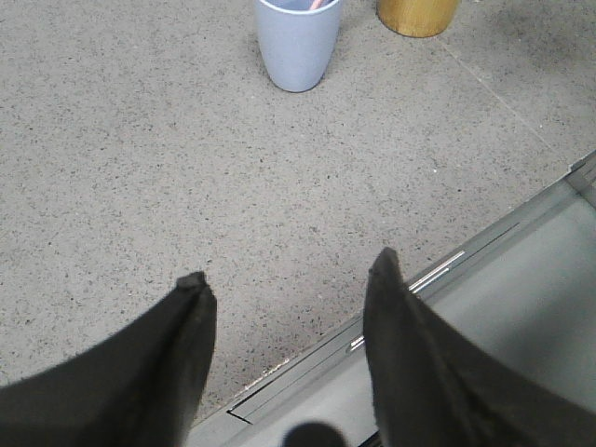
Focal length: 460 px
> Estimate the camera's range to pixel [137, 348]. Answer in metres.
0.079 metres.
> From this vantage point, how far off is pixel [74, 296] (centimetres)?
35.1 centimetres.
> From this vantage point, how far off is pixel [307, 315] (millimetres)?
349 millimetres.
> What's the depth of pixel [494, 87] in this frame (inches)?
18.1 inches.
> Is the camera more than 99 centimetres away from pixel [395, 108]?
No.
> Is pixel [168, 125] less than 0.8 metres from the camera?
Yes.
